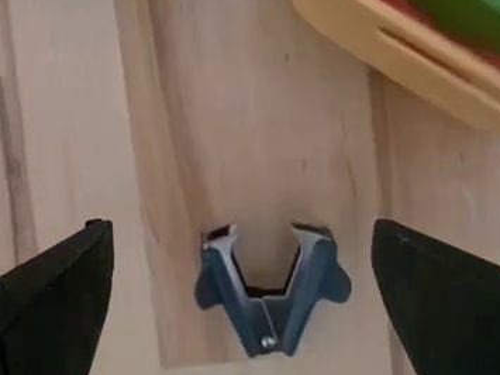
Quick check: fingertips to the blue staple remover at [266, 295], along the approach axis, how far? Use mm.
44
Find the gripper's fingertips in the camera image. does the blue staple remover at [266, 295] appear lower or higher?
lower
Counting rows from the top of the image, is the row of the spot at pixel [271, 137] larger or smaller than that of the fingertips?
smaller
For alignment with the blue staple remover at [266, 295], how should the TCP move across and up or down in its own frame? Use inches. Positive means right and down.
(0.5, 1.8)
